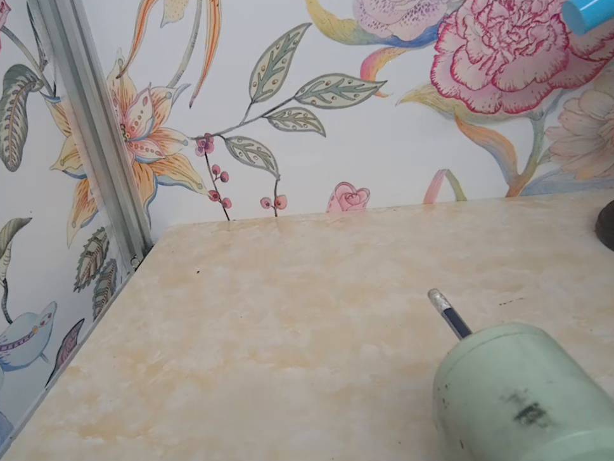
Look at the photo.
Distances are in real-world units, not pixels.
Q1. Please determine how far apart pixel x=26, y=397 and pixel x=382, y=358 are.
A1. 32.6 cm.

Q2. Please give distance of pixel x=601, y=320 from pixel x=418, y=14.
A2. 28.5 cm.

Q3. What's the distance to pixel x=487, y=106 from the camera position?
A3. 47.1 cm.

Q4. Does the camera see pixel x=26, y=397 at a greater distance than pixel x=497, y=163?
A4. No.

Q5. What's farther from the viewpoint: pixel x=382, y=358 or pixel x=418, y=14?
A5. Pixel x=418, y=14.

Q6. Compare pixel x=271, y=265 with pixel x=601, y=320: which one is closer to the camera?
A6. Pixel x=601, y=320.

